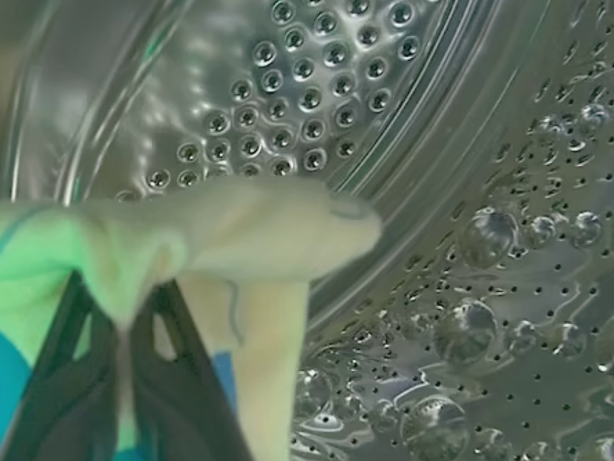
Along the viewing direction, how far away is the spot at pixel (x=394, y=226)? I need it in millimeters. Approximately 302 millimetres.
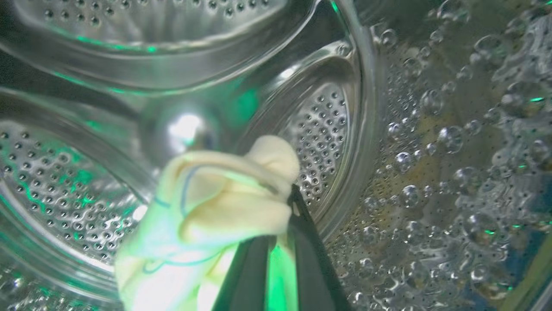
Along the viewing direction, how far away is the spot at pixel (x=487, y=266)? I need it in millimeters. Approximately 154 millimetres.
